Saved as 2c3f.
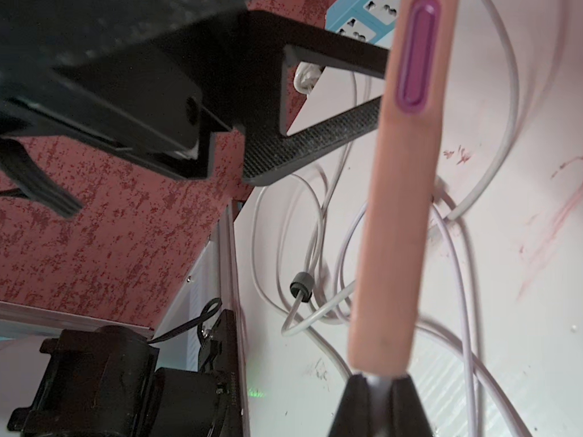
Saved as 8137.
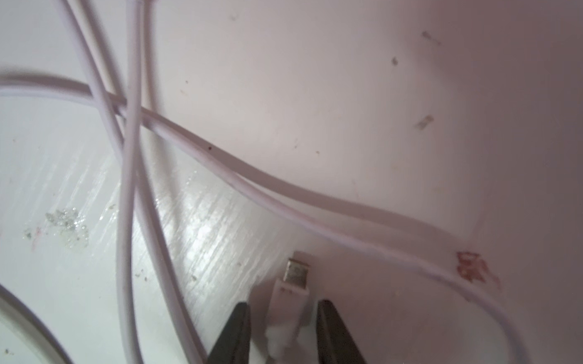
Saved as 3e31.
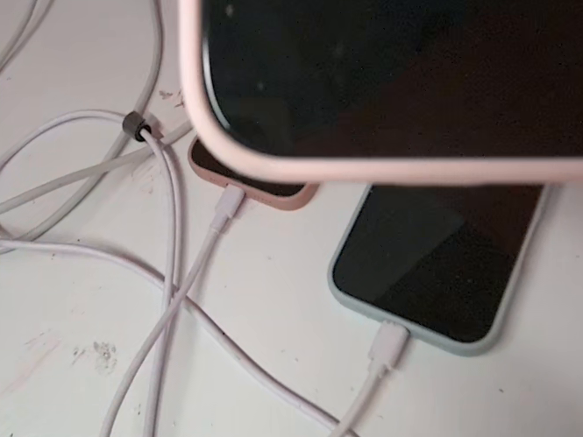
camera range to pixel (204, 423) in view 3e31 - 25.6 centimetres
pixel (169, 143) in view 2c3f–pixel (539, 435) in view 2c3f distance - 17.7 centimetres
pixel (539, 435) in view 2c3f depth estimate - 15.1 centimetres
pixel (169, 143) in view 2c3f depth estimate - 11.4 centimetres
